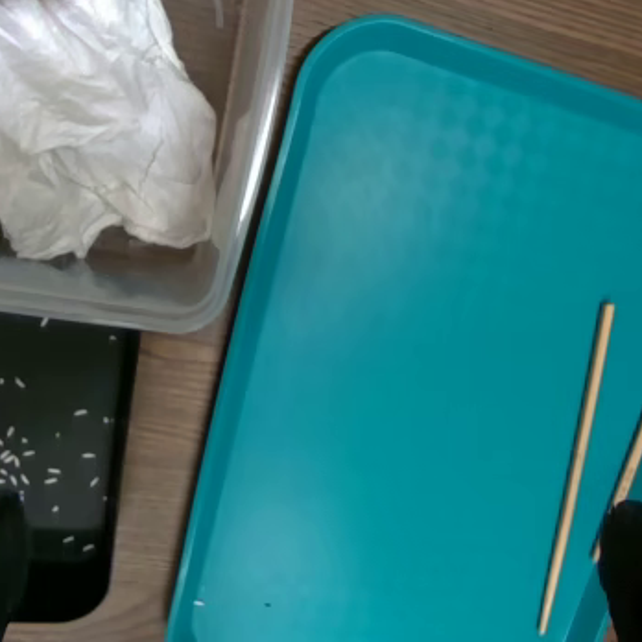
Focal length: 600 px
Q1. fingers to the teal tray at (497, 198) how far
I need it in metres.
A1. Something like 0.294 metres.

